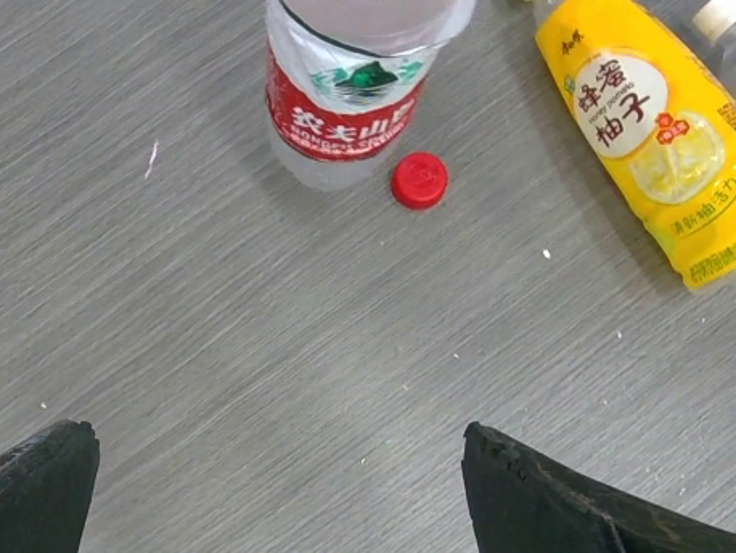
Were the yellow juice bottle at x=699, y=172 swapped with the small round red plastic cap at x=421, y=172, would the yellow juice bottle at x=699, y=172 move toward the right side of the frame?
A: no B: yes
A
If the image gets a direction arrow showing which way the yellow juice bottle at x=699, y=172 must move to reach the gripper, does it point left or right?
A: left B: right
A
